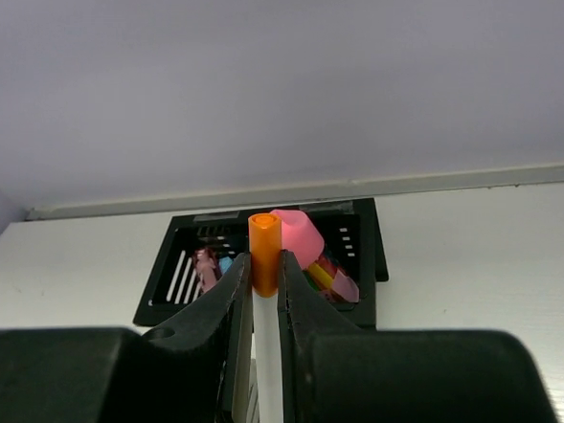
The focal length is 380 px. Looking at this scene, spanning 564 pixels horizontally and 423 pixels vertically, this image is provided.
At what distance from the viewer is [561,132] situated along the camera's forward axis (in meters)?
0.404

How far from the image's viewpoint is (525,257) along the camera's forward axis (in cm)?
36.0

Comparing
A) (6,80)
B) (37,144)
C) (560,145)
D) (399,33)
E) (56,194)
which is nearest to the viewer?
(399,33)

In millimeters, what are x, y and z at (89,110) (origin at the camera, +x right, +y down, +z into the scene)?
(-254, -133, 494)

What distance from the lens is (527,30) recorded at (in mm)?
331

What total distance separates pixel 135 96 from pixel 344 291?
1.148 feet

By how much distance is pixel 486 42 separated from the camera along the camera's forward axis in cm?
34.5

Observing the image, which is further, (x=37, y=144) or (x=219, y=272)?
(x=37, y=144)

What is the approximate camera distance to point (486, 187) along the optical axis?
0.427 metres

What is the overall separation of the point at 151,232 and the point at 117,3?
29.8 cm

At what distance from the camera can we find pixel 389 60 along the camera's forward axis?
0.375m

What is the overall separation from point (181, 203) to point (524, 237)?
45.0cm

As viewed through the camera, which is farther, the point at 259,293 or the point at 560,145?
the point at 560,145

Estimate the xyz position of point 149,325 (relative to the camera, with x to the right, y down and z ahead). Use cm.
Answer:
(-10.1, 8.8, 28.7)

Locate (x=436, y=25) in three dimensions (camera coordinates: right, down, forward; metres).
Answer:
(0.140, -0.169, 0.341)

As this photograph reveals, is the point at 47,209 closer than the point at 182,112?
No

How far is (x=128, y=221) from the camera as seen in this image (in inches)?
22.92

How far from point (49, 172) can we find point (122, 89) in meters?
0.263

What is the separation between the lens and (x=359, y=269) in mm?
259

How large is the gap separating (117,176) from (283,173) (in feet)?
0.894

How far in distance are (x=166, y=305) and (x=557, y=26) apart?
1.324 feet

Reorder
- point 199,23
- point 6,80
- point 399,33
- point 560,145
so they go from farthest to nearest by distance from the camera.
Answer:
point 6,80 → point 560,145 → point 199,23 → point 399,33

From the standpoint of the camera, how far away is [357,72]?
1.279ft
